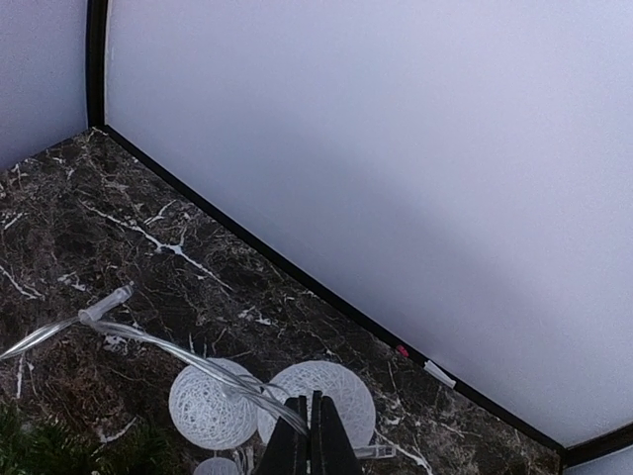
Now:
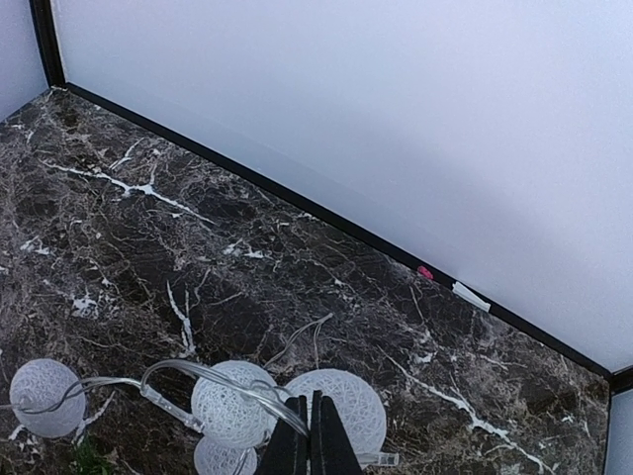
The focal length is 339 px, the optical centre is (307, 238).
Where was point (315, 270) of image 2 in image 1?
[311, 340]
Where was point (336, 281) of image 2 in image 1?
[328, 351]
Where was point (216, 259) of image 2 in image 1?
[231, 321]
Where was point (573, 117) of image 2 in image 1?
[537, 240]
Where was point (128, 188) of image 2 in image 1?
[160, 245]
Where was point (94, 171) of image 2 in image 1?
[130, 223]
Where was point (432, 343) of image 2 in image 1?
[401, 410]
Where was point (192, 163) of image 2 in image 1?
[217, 232]
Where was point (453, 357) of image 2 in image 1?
[417, 423]
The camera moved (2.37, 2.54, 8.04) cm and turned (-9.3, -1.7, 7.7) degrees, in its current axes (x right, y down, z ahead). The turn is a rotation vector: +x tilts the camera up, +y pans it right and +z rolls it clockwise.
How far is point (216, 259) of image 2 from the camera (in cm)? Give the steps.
Match in image 1: (231, 321)
Lens distortion: small
Without the rotation = (231, 321) rotated by (9.3, 1.7, -7.7) degrees = (251, 273)
Parallax in x = 251 - 216 = 35 px
Pixels from centre = 251 - 307 = -56 px
Depth = (focal length × move right - pixels from centre × move ahead) / parallax = (339 × 2.37 - (-56) × 8.04) / 35 = (803.43 - (-450.24)) / 35 = 1253.67 / 35 = 35.8 cm
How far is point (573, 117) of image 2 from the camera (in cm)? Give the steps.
Match in image 1: (537, 240)
Lens distortion: too large to triangulate
Depth ≈ 22.5 cm
